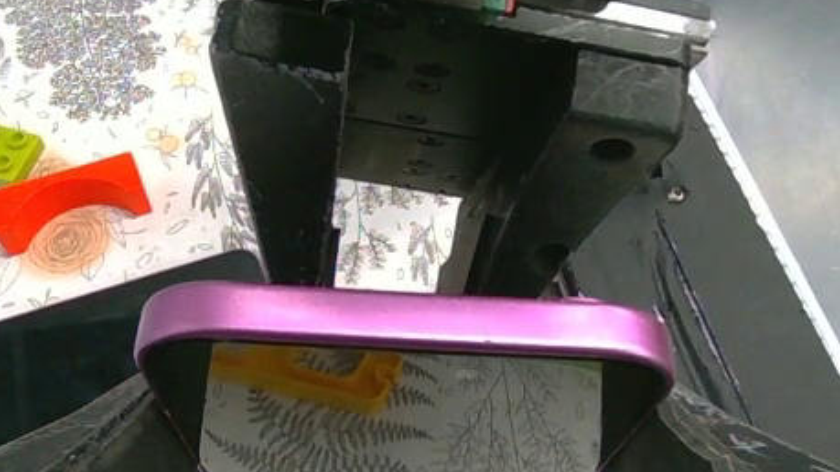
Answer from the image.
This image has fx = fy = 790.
The fingertips would draw even with the dark phone located at (48, 357) after a forward move of 13 cm.
Distance from the fingertips to the purple phone located at (392, 418): 3 cm.
Measured left/right from the fingertips, the dark phone located at (48, 357) sits 18 cm left.
